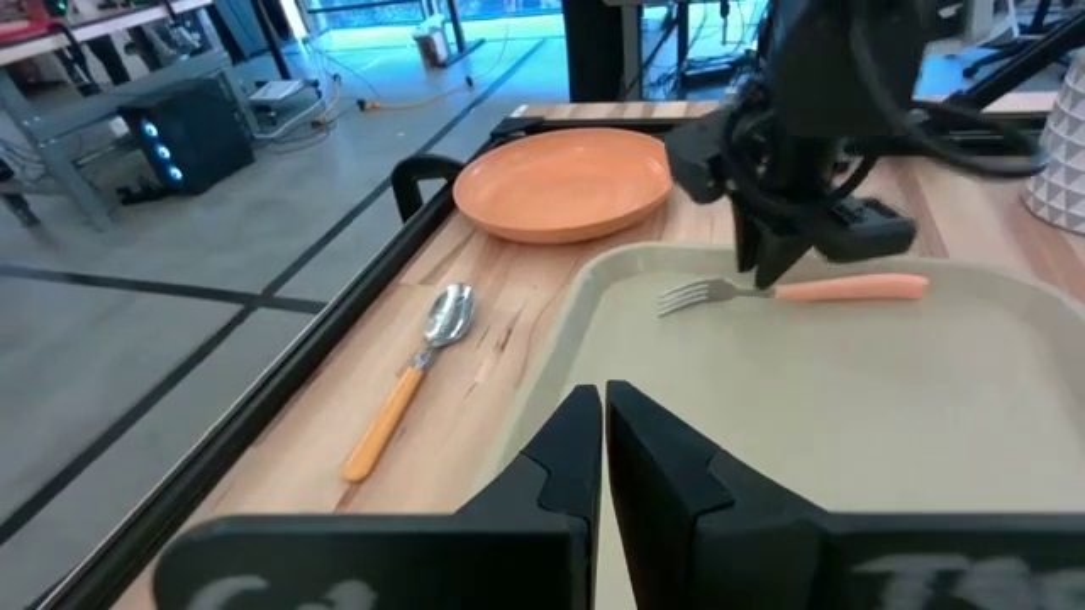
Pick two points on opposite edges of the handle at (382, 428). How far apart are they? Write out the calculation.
Physical span: about 9.8 cm
Edge pixels: (350, 480), (420, 368)
Span in the image = sqrt((420 - 350)^2 + (480 - 368)^2) = 132 px
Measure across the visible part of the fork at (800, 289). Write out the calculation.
Physical span: about 20.4 cm
Edge pixels: (659, 299), (928, 281)
Span in the image = sqrt((928 - 659)^2 + (299 - 281)^2) = 270 px
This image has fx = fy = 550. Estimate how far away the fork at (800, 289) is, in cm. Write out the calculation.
Depth = focal length * physical span / span in the image = 550 * 20.4 / 270 = 41.6 cm
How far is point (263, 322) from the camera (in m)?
2.016
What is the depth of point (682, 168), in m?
0.334
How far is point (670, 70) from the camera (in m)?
2.722
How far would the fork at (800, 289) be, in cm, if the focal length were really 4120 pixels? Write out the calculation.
Depth = focal length * physical span / span in the image = 4120 * 20.4 / 270 = 311.3 cm
